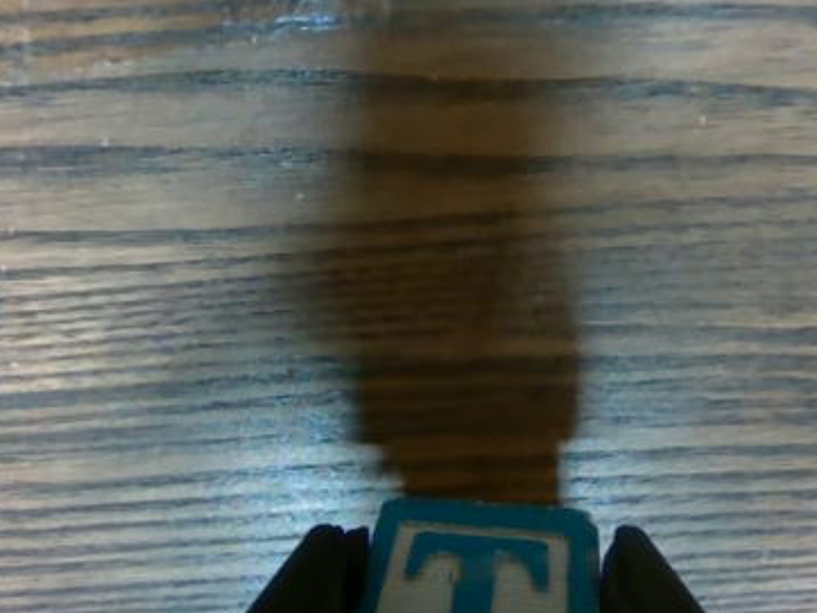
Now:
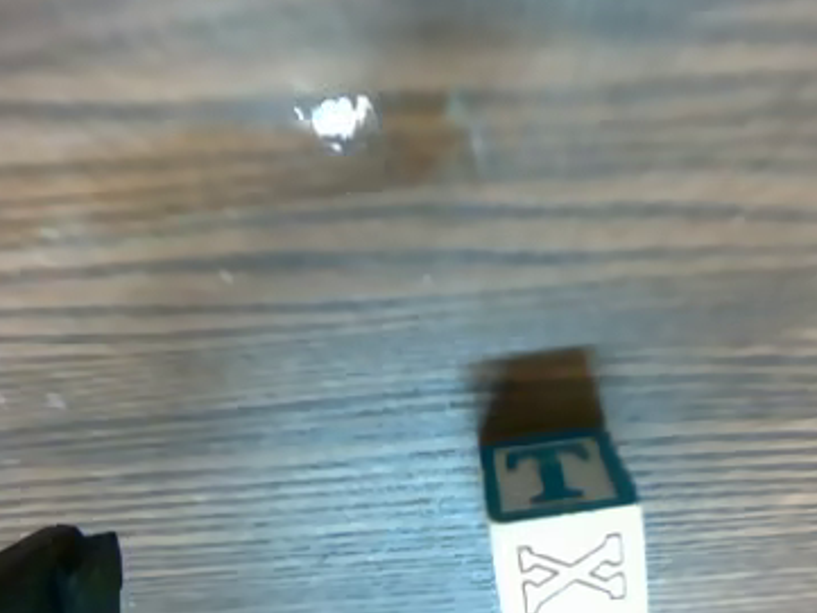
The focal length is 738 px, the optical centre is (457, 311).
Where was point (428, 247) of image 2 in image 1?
[299, 144]
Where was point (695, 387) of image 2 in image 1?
[714, 374]
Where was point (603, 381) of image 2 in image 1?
[575, 361]
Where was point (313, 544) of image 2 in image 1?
[151, 593]
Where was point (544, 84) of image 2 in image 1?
out of view
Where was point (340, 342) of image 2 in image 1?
[169, 295]
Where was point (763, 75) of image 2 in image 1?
out of view
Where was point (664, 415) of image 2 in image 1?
[665, 414]
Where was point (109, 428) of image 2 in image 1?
out of view
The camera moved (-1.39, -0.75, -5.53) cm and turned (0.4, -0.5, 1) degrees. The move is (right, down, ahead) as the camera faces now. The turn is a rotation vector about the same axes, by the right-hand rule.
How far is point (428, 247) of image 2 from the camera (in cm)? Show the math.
Match in image 1: (299, 144)
Lens distortion: small
Without the rotation = (299, 144) rotated by (-0.4, 0.5, -1) degrees = (303, 152)
Disparity in x = 303 − 428 = -125 px
Pixels from centre = 303 − 457 = -154 px
Depth = (focal length × move right − pixels from centre × move ahead) ÷ disparity = (738 × (-1.39) − (-154) × (-5.53)) ÷ (-125) = (-1025.82 − 851.62) ÷ (-125) = -1877.44 ÷ (-125) = 15.0 cm
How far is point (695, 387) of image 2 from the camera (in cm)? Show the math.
Match in image 1: (714, 374)
Lens distortion: small
Without the rotation = (714, 374) rotated by (-0.4, 0.5, -1) degrees = (723, 375)
Disparity in x = 723 − 695 = 28 px
Pixels from centre = 723 − 457 = 266 px
Depth = (focal length × move right − pixels from centre × move ahead) ÷ disparity = (738 × (-1.39) − 266 × (-5.53)) ÷ 28 = (-1025.82 − (-1470.98)) ÷ 28 = 445.16 ÷ 28 = 15.9 cm
